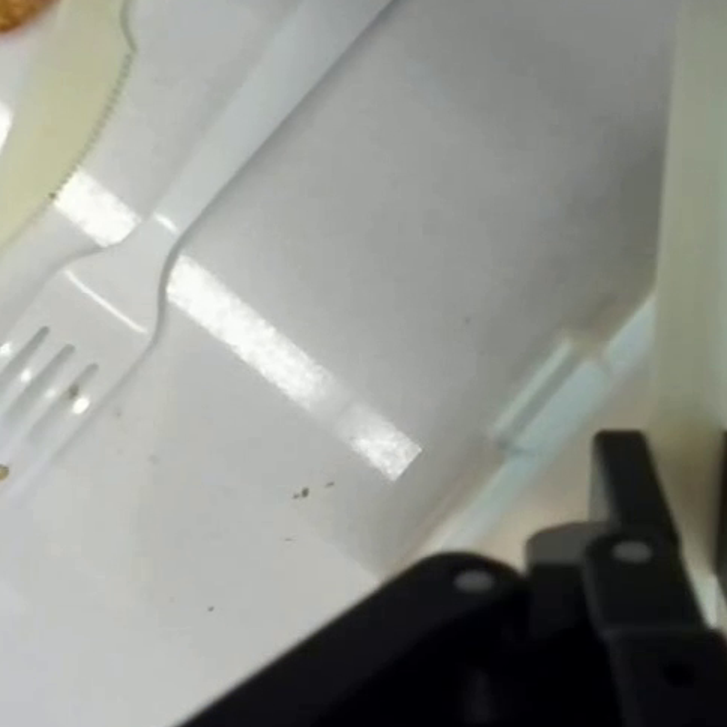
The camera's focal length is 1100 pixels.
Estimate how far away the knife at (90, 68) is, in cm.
23.2
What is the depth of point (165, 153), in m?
0.25
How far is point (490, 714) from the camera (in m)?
0.12
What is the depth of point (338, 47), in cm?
24.4
